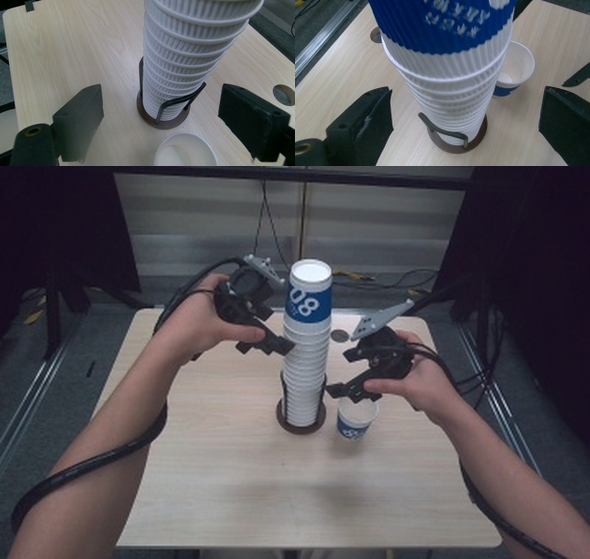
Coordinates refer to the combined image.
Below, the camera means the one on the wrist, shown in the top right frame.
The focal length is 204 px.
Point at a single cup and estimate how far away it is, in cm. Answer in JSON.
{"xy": [515, 68], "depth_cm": 36.8}
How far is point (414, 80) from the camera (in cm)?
11.9
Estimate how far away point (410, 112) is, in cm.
38.6
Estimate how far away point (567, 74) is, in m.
0.403
